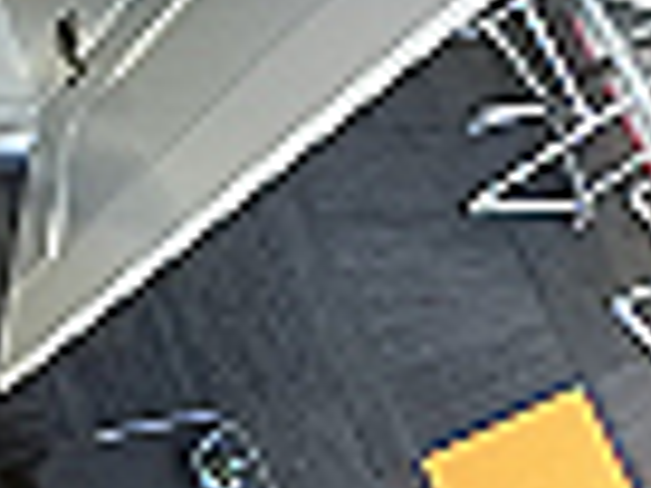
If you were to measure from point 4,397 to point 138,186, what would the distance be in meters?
0.363

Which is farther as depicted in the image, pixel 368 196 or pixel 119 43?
pixel 368 196

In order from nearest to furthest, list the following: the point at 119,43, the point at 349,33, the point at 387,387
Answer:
the point at 349,33
the point at 119,43
the point at 387,387

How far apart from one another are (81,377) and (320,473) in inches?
15.63

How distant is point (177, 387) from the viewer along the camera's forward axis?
1149 mm

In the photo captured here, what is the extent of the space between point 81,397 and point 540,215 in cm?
142.2

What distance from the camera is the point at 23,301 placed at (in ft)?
2.988

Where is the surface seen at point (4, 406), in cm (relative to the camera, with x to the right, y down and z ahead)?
(-37.5, 19.0, 96.6)

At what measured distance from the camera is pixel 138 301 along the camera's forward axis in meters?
1.179

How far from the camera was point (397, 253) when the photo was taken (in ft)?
5.475

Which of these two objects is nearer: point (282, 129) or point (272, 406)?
point (282, 129)

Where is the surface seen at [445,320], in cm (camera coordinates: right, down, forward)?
(22.7, 14.9, 166.3)

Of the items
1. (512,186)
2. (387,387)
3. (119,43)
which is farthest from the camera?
(512,186)

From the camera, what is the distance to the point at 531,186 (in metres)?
2.204

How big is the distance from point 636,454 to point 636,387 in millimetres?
205

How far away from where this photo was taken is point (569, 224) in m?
2.256

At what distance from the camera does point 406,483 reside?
136.7 cm

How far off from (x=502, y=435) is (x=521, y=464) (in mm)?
63

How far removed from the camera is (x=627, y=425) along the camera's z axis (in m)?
1.933

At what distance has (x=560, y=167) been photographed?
236.2cm

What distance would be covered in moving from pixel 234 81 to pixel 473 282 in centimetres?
118.0

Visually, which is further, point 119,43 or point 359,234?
point 359,234

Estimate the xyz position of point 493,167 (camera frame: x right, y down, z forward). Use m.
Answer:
(0.396, -0.179, 2.114)
